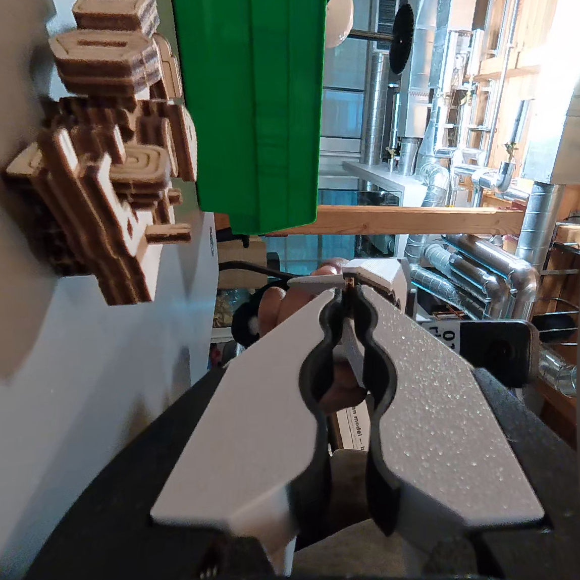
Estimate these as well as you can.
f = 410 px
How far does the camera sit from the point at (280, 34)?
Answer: 12.5 in
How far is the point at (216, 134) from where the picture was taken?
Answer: 13.9 in
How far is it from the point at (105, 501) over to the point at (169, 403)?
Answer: 5.1 in
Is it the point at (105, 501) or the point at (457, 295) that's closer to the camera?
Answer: The point at (105, 501)
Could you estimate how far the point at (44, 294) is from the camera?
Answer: 3.5 in
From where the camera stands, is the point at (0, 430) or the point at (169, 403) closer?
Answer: The point at (0, 430)
